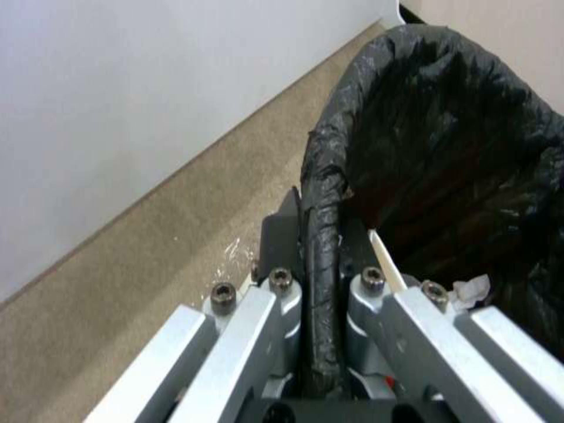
Estimate the distance between the camera and the black liner seen at (446, 117).
1) 74.9 cm 2) 35.9 cm 3) 17.2 cm
-> 3
What's the z-distance of pixel (113, 143) from the camera?
1) 139.9 cm 2) 44.5 cm 3) 248.0 cm 4) 78.9 cm
-> 2
please estimate depth for pixel (134, 16)
1) 20.2 cm 2) 37.0 cm
-> 2
Say the depth of pixel (289, 68).
1) 78.2 cm 2) 32.3 cm 3) 50.3 cm 4) 20.8 cm
-> 1
Is pixel (317, 64) further back in the scene than pixel (97, 386)?
1) No 2) Yes
-> 2
Can you tell me whether pixel (277, 157) or pixel (77, 154) is closer to the camera?
1) pixel (77, 154) 2) pixel (277, 157)
-> 1
